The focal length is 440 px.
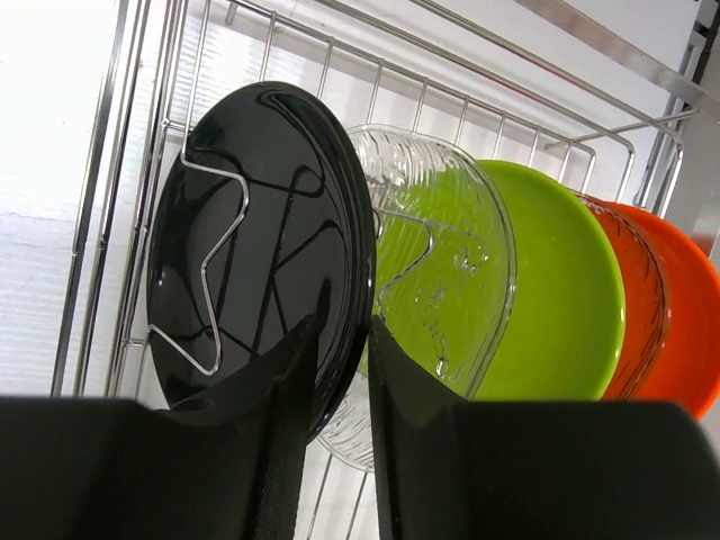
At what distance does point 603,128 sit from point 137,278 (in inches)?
12.10

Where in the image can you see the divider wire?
[243, 192]

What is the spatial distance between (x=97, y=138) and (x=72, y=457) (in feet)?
0.727

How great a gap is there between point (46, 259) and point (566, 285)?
25.0cm

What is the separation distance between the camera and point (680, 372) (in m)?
0.231

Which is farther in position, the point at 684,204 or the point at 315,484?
the point at 684,204

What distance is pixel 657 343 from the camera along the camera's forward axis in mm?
192

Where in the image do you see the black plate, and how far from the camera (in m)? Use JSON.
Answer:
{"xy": [282, 170], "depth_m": 0.160}

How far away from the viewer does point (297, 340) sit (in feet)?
0.405

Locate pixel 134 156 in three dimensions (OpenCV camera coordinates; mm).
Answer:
(-114, -60, 220)

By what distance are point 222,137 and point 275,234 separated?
0.170ft

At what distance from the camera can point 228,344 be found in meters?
0.190

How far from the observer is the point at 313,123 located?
147 millimetres

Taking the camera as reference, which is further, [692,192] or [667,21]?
[692,192]

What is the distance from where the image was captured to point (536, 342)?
0.208 metres

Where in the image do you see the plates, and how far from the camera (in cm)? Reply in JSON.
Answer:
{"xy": [540, 304], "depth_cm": 20.7}

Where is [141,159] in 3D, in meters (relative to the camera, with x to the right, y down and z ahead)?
(-0.111, -0.060, 0.222)

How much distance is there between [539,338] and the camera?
0.677 ft

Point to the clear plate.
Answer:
[444,282]

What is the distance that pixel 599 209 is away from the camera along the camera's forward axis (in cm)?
21.0

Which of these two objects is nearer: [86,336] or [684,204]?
[86,336]
